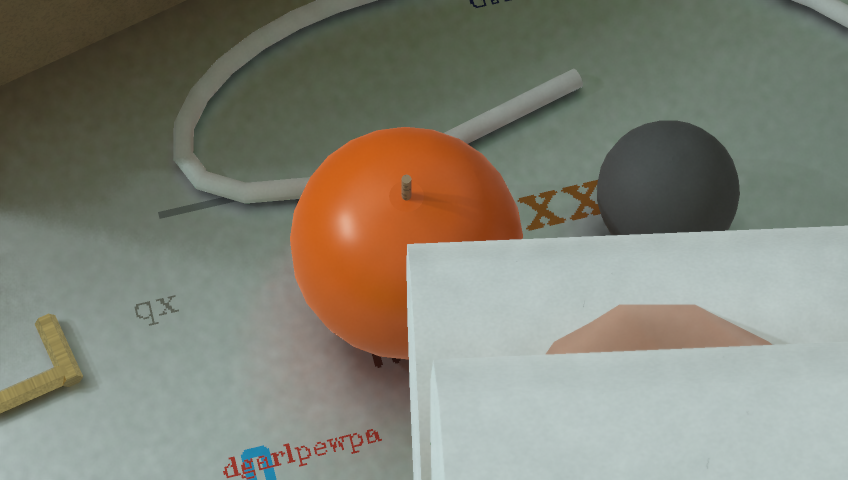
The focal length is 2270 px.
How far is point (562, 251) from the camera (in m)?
0.448
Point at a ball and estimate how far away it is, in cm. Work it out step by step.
Location: (667, 181)
Opposite edges: (598, 179), (736, 173)
Apparent size = √((736 - 598)² + (179 - 173)²) = 138 px
Real size ≈ 3.8 cm
Depth = focal length × real size / apparent size = 2270 × 3.8 / 138 = 62.5 cm
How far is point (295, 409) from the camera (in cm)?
62.8
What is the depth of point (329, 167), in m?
0.605
